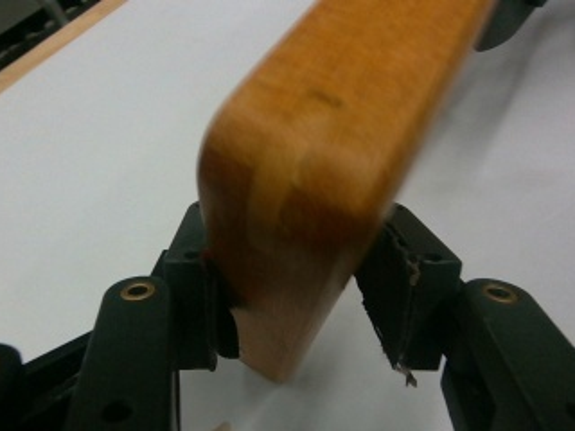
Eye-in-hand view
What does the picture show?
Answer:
A dark gripper's two fingers are around a smooth brown wooden object above a white surface.
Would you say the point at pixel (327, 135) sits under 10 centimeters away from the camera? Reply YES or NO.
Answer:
YES
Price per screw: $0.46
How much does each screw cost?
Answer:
Each screw costs $0.46.
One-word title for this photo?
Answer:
Grip
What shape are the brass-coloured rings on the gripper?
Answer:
Round
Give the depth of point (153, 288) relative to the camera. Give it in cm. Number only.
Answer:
7.1
